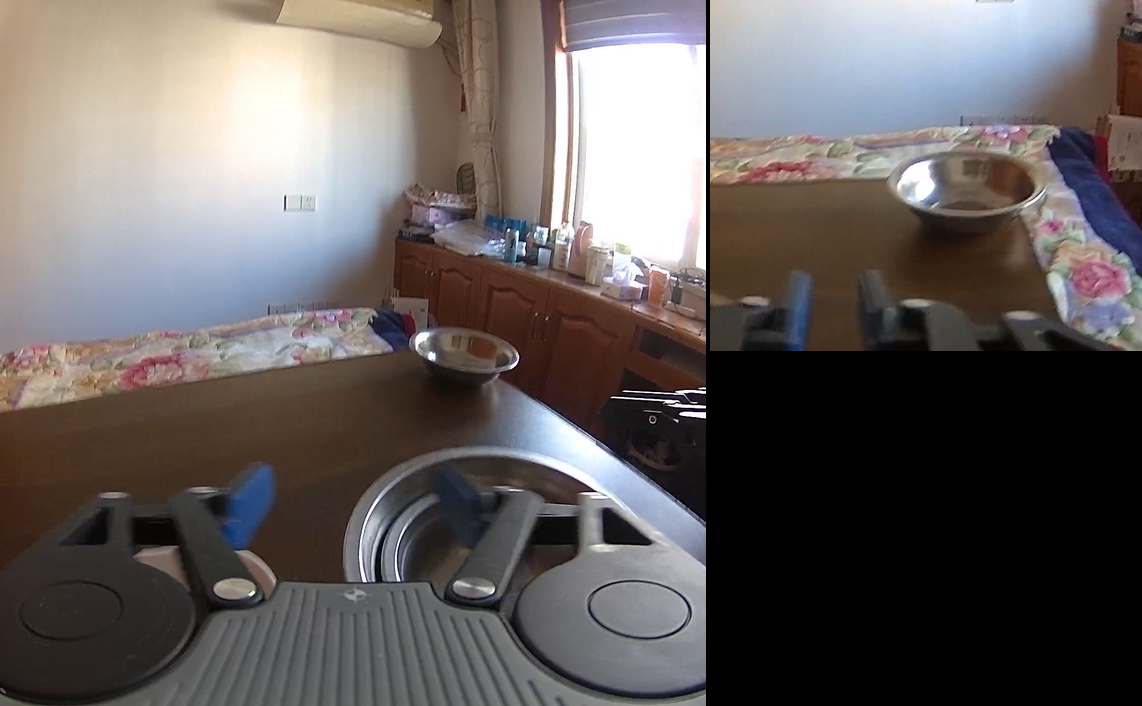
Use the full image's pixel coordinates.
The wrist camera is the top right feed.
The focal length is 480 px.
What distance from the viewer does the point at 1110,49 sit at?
6.595 feet

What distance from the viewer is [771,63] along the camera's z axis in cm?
200.5

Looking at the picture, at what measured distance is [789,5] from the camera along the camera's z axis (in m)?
1.917

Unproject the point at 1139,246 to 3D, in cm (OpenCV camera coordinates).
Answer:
(41.4, 13.5, 84.6)

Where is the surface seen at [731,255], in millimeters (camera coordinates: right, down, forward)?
(-148, 62, 341)

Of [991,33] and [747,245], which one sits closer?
[747,245]

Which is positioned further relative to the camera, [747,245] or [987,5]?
[987,5]

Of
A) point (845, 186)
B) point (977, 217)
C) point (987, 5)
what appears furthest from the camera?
point (987, 5)

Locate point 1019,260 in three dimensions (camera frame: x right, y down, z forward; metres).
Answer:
(0.069, 0.061, 0.337)

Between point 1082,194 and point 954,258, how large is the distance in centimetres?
77.1

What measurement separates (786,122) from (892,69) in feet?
1.790

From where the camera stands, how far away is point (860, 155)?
1277mm

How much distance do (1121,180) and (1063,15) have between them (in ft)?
2.482

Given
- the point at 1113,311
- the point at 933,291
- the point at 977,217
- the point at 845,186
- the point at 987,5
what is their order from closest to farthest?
the point at 933,291
the point at 977,217
the point at 845,186
the point at 1113,311
the point at 987,5

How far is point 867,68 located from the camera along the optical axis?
2.031 m

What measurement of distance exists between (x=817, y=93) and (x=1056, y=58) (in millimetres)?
1079

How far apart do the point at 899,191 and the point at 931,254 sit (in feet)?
0.200

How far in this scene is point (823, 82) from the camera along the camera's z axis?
204.6 cm

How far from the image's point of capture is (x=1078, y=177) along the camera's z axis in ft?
3.674

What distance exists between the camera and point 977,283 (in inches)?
12.26

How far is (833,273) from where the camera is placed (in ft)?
1.055

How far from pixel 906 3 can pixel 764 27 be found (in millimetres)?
631
